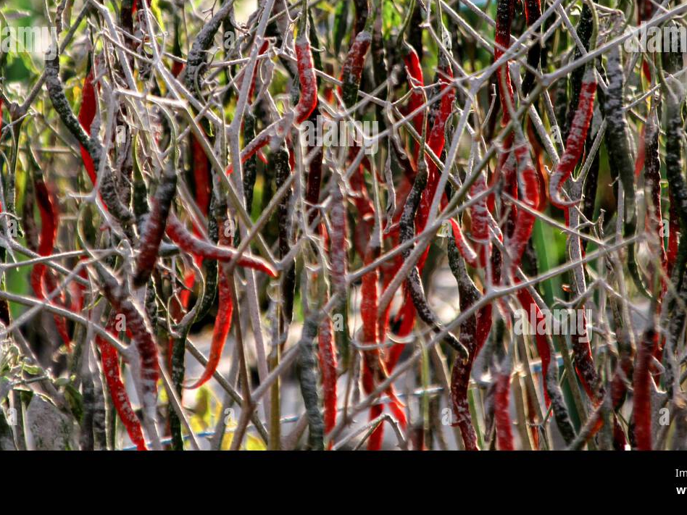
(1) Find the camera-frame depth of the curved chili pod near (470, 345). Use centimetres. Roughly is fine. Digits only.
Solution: 71
